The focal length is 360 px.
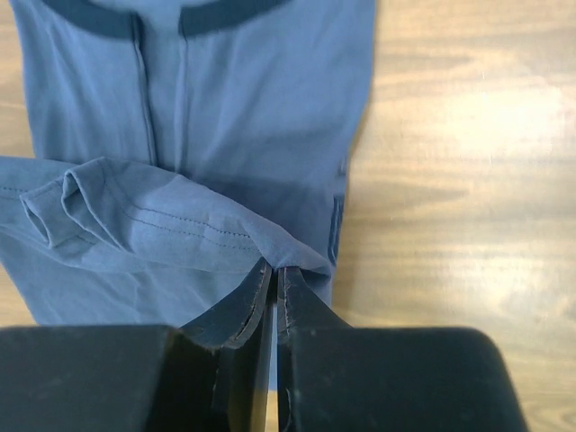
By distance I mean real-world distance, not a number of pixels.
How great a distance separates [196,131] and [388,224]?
13.8 cm

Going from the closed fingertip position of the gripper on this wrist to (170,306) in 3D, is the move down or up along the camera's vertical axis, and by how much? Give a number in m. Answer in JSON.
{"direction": "down", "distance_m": 0.042}

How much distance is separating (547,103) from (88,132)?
0.944 ft

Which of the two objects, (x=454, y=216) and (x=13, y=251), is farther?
(x=13, y=251)

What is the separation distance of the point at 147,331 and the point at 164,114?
9.13 inches

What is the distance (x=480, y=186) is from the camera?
0.20 metres

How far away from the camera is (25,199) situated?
0.653ft

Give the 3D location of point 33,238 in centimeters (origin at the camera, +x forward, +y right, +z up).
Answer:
(22.4, -16.3, -1.2)

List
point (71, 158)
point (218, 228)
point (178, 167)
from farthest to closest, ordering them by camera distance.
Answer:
point (71, 158), point (178, 167), point (218, 228)

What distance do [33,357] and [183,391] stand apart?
14 mm

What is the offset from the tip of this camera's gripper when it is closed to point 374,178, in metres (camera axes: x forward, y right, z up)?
(0.066, 0.057, 0.043)

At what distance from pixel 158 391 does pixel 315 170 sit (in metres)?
0.19

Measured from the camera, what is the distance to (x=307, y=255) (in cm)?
15.1

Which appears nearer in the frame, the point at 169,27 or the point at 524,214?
the point at 524,214

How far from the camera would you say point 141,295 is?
251mm

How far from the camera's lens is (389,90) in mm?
203

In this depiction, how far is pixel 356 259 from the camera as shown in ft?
0.75

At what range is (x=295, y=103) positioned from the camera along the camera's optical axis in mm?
214

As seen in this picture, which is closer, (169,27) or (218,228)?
(218,228)

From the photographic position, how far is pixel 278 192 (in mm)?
227

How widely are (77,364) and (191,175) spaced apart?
8.62 inches

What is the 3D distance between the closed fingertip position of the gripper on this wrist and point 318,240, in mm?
79

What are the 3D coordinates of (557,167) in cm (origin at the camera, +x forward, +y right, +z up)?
(18.8, 14.3, 2.7)

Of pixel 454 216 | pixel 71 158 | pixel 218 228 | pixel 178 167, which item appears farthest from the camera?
pixel 71 158

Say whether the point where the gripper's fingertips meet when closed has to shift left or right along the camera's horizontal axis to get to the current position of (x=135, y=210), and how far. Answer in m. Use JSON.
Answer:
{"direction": "left", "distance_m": 0.083}

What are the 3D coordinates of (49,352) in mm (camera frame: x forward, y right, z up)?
(33, -22, -12)

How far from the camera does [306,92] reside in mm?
211
